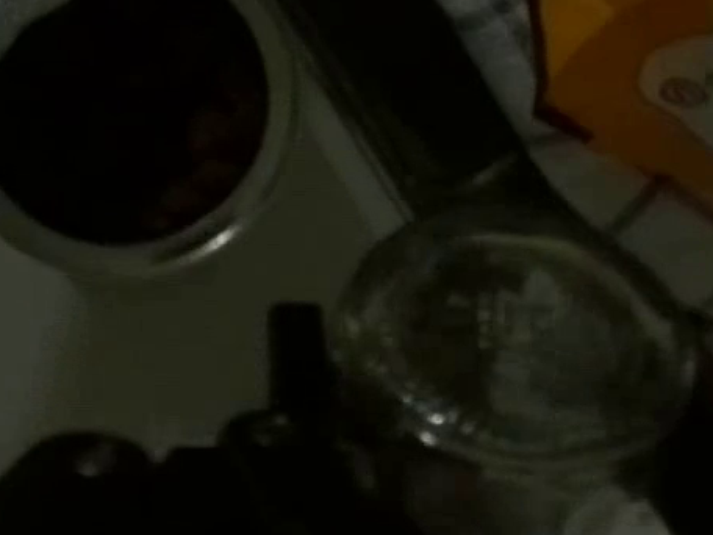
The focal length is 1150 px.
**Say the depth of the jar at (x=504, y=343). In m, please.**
0.155 meters

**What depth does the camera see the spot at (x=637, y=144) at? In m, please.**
0.297 meters

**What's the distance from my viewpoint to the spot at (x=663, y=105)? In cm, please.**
28.9 centimeters

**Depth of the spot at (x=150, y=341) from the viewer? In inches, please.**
13.8 inches

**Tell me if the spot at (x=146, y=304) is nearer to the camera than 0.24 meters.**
No

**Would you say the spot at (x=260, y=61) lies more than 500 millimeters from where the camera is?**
No

